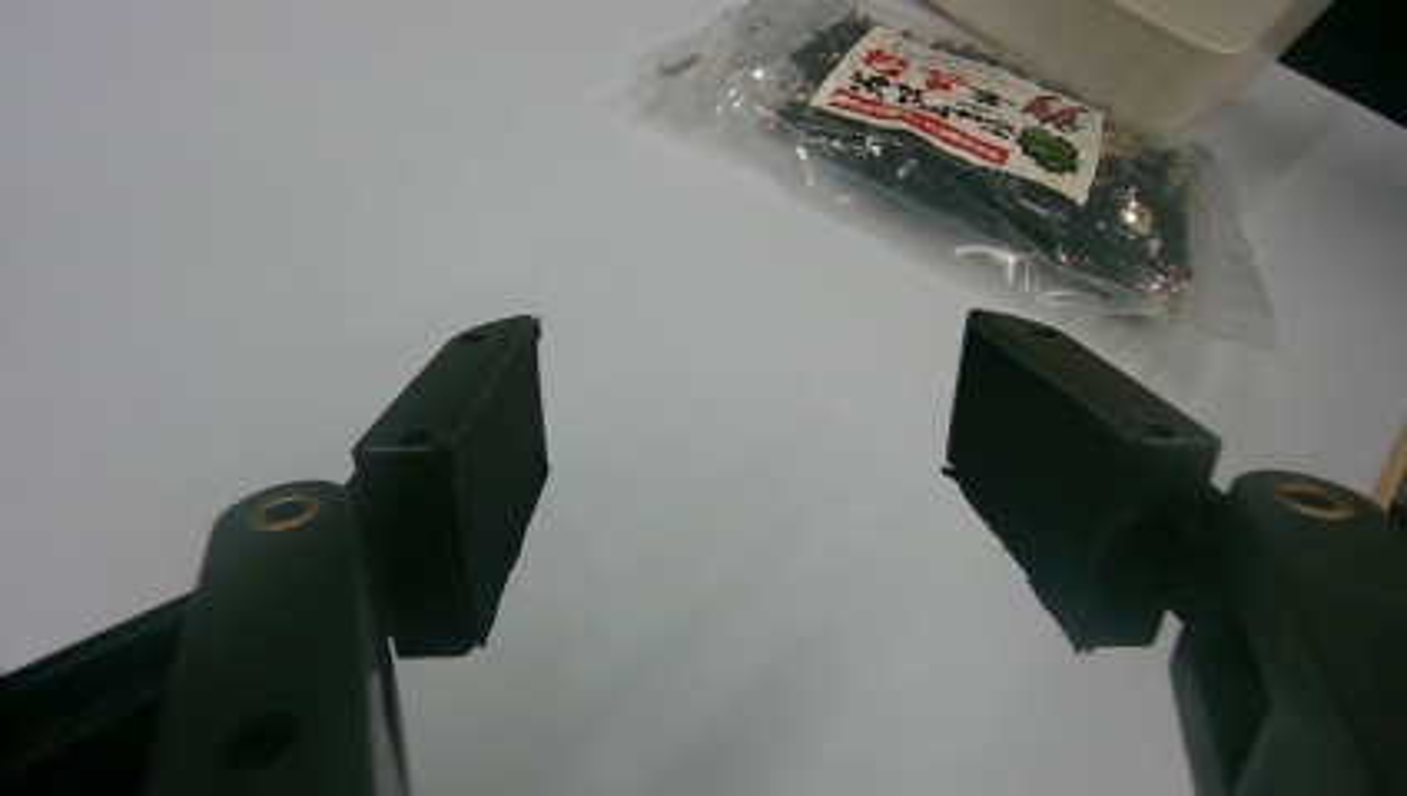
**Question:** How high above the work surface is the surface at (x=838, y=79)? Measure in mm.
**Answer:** 20 millimetres

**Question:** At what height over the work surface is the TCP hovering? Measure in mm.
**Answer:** 93 millimetres

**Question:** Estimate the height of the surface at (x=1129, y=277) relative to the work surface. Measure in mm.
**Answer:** 18 millimetres

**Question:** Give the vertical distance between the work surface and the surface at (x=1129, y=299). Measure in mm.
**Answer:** 15 millimetres

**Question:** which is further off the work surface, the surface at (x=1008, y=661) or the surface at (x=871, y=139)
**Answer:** the surface at (x=871, y=139)

